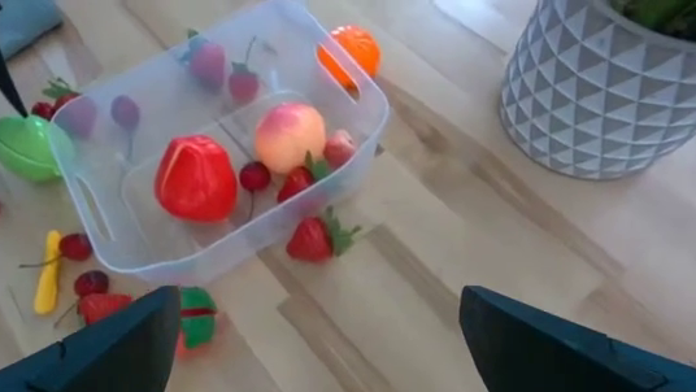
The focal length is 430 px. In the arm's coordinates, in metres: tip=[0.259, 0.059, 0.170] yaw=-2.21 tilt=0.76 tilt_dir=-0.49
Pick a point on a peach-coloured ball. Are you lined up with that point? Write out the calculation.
Peach-coloured ball: pixel (288, 130)
Spot straight below the gripper: (348, 366)
Error right in the image: about -0.033 m
Error up in the image: about 0.159 m
Image right, in the arm's axes = (cos(yaw), sin(yaw)) = (cos(-2.21), sin(-2.21)) = (-0.597, -0.803)
Image up, in the arm's axes = (-sin(yaw), cos(yaw)) = (0.803, -0.597)
Move = error right * image right + error up * image up = -0.033 * (-0.597, -0.803) + 0.159 * (0.803, -0.597) = (0.147, -0.068) m
New position = tip + move = (0.259, 0.059) + (0.147, -0.068) = (0.406, -0.009) m
Distance to move = sqrt(0.147^2 + (-0.068)^2) = 0.162 m
Lined up (within 0.02 m)? 0.162 >= 0.02, so no
